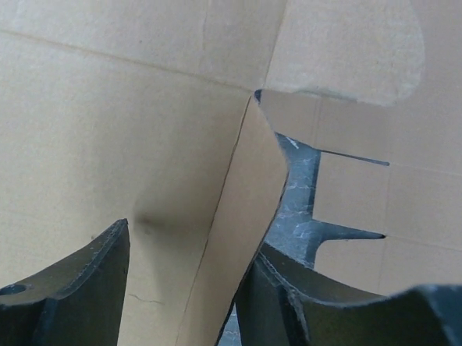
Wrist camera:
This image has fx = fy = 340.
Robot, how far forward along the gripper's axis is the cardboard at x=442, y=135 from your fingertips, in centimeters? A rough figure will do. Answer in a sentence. The forward distance from the fingertips along the gripper's axis to the cardboard at x=442, y=135 is 12 cm.
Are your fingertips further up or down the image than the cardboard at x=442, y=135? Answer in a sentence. In the image, the fingertips appear further down.
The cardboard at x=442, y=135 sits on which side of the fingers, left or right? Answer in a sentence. In this image, the cardboard at x=442, y=135 sits on the gripper's right.
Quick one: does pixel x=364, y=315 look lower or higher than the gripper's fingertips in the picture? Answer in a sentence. In the picture, pixel x=364, y=315 appears lower than the gripper's fingertips.
